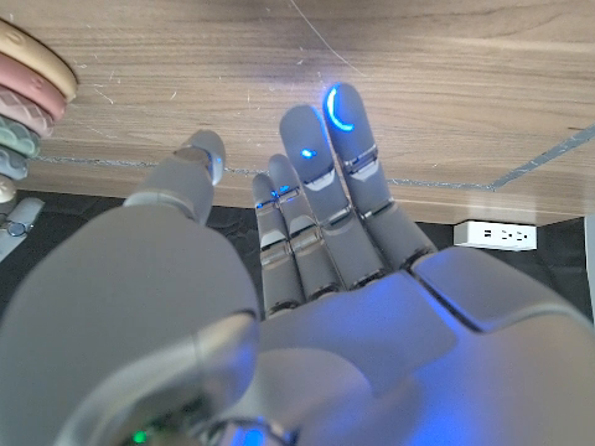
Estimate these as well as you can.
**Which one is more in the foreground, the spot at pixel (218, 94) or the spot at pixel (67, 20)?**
the spot at pixel (67, 20)

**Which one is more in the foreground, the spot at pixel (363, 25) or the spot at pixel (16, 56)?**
the spot at pixel (363, 25)

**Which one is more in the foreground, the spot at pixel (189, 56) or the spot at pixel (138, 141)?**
the spot at pixel (189, 56)

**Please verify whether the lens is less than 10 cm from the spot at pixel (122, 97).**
no

